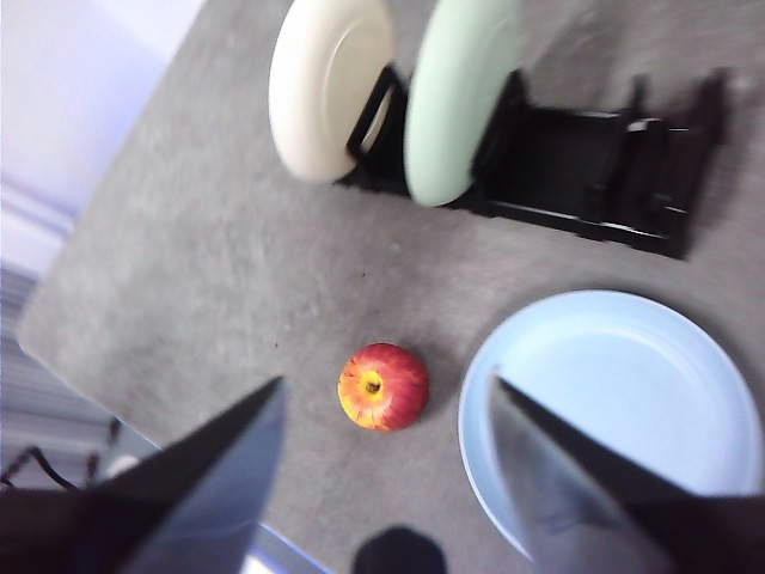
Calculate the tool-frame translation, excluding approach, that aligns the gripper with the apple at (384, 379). left: 0.5 cm, down: 15.5 cm
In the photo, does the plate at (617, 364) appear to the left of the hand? no
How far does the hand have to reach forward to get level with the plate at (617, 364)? 24.8 cm
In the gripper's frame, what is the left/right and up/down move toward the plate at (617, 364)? right: 17.3 cm, down: 13.4 cm
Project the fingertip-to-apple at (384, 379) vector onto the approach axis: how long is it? 26.0 cm
